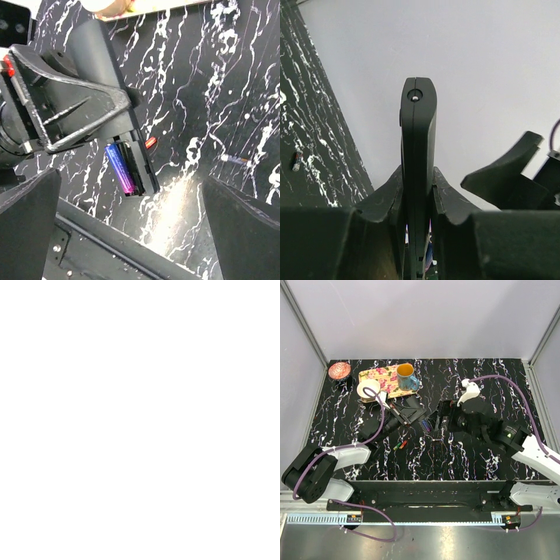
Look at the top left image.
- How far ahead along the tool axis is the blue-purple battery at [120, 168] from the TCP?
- ~1.7 inches
